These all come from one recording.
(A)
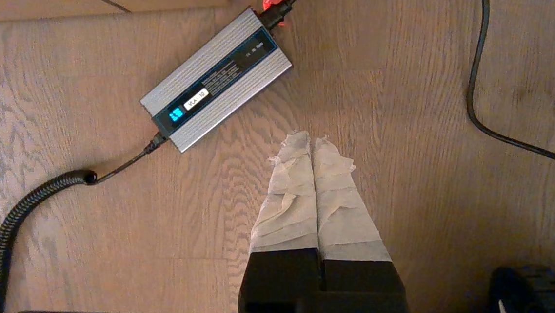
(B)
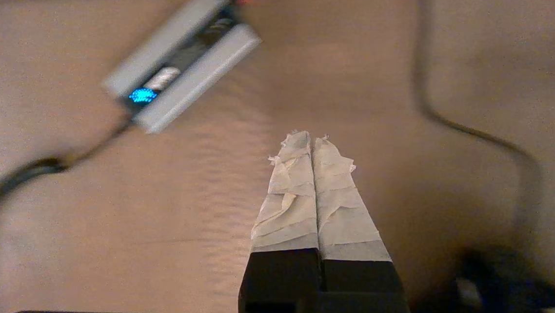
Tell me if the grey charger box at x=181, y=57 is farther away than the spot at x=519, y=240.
nope
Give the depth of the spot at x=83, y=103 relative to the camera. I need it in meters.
about 0.493 metres
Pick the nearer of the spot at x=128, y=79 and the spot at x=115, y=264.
the spot at x=128, y=79
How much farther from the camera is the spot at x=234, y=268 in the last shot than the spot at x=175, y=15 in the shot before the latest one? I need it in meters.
0.089 metres
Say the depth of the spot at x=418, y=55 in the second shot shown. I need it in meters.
about 0.512 metres
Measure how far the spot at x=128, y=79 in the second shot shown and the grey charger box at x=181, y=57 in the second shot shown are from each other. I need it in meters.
about 0.082 metres
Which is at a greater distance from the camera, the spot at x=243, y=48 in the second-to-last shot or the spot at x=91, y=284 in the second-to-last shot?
the spot at x=91, y=284 in the second-to-last shot
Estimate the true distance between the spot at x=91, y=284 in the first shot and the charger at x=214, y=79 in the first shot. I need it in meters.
about 0.439 metres
